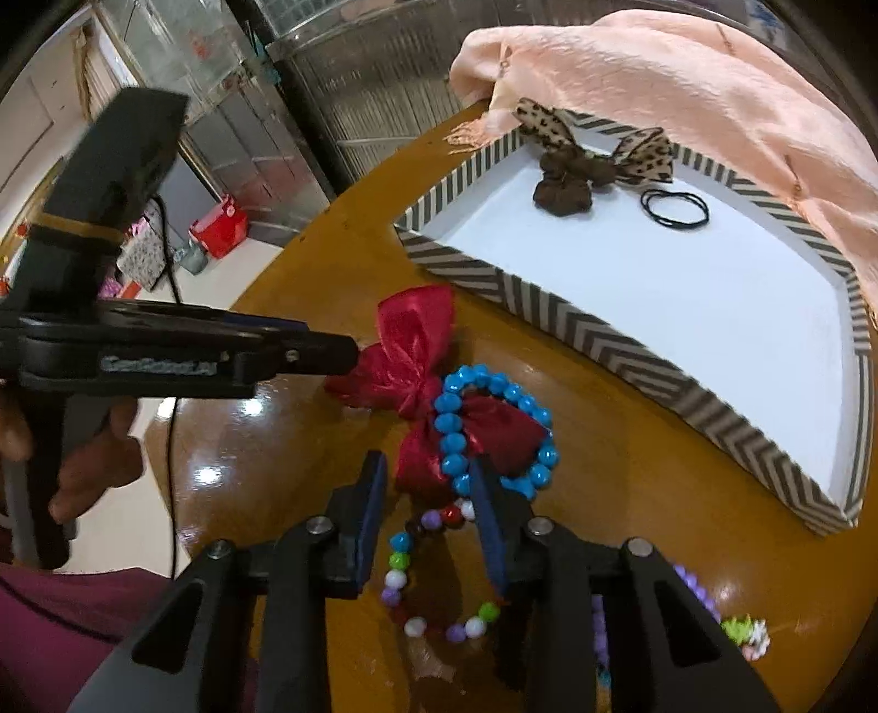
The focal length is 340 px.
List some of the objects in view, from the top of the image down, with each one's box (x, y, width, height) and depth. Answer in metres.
- brown bow hair tie: [515, 98, 158, 118], 0.194 m
- black hair tie: [640, 189, 70, 41], 0.194 m
- red bag: [189, 195, 60, 63], 1.970 m
- red fabric bow: [324, 285, 223, 220], 0.163 m
- multicolored bead bracelet: [434, 364, 125, 137], 0.141 m
- multicolored bead bracelet: [381, 499, 119, 144], 0.137 m

